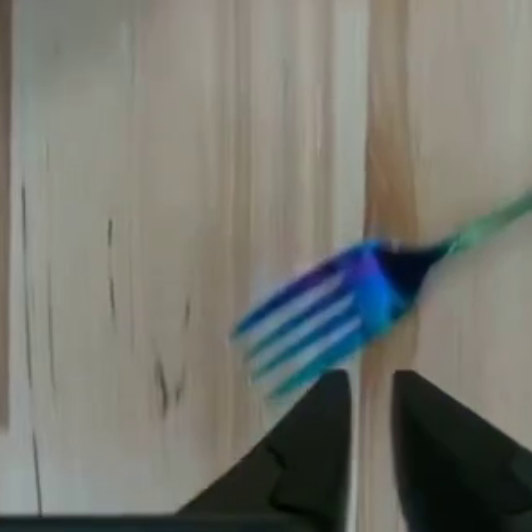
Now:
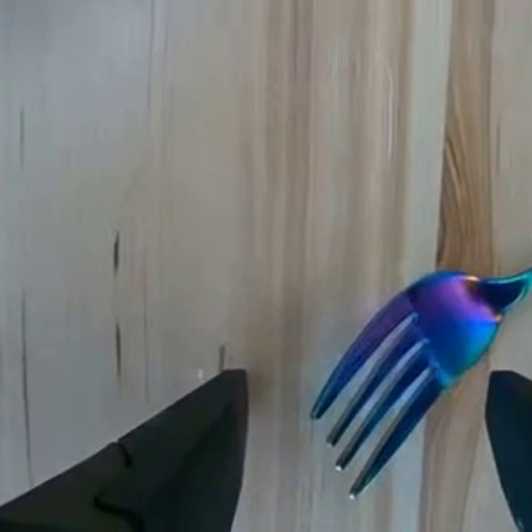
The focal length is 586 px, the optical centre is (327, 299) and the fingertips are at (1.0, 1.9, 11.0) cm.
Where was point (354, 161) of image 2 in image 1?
[287, 150]
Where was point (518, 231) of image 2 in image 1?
[440, 204]
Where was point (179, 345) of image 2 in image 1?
[155, 299]
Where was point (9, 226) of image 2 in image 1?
[40, 217]
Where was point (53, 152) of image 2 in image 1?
[69, 165]
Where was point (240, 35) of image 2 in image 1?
[196, 65]
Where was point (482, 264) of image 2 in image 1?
[407, 230]
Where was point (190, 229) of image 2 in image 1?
[161, 213]
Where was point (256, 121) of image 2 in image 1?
[209, 125]
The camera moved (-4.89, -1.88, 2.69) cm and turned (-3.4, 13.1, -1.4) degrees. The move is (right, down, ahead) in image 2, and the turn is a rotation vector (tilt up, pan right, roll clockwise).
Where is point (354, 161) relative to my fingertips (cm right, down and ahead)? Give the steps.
In image 1: (287, 150)
Lens distortion: small
Without the rotation = (287, 150) rotated by (3.4, -13.1, 1.4) degrees = (150, 102)
Shift in x = 150 - 354 = -204 px
Pixels from centre = 150 - 327 = -177 px
Depth = (focal length * move right - pixels from centre * move ahead) / shift = (586 * (-4.89) - (-177) * 2.69) / (-204) = (-2865.54 - (-476.13)) / (-204) = -2389.41 / (-204) = 11.7 cm
Right of the camera = (x - centre x) * depth / focal length = (354 - 327) * 11.7 / 586 = 0.5 cm
Down from the camera = (y - centre y) * depth / focal length = (161 - 299) * 11.7 / 586 = -2.8 cm
Offset = (right, down, depth) - fingertips = (0.5, -2.8, 11.7) - (1.0, 1.9, 11.0) = (-0.5, -4.7, 0.7) cm
Between the fingers? no
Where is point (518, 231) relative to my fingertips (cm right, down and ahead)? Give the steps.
In image 1: (440, 204)
Lens distortion: small
Without the rotation = (440, 204) rotated by (3.4, -13.1, 1.4) degrees = (308, 171)
Shift in x = 308 - 518 = -210 px
Pixels from centre = 308 - 327 = -19 px
Depth = (focal length * move right - pixels from centre * move ahead) / shift = (586 * (-4.89) - (-19) * 2.69) / (-210) = (-2865.54 - (-51.11)) / (-210) = -2814.43 / (-210) = 13.4 cm
Right of the camera = (x - centre x) * depth / focal length = (518 - 327) * 13.4 / 586 = 4.4 cm
Down from the camera = (y - centre y) * depth / focal length = (231 - 299) * 13.4 / 586 = -1.6 cm
Offset = (right, down, depth) - fingertips = (4.4, -1.6, 13.4) - (1.0, 1.9, 11.0) = (3.4, -3.5, 2.4) cm
Between the fingers? no
